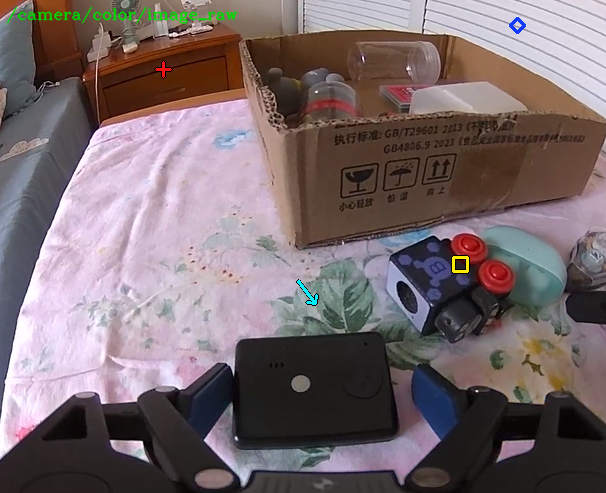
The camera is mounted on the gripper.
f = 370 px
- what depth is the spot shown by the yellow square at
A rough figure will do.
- 16 cm
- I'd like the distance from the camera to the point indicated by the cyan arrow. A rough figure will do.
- 19 cm
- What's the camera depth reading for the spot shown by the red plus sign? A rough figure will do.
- 93 cm
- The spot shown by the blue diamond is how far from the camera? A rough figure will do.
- 47 cm
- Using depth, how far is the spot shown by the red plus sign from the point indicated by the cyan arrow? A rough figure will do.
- 101 cm
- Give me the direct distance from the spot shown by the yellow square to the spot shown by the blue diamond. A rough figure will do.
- 58 cm
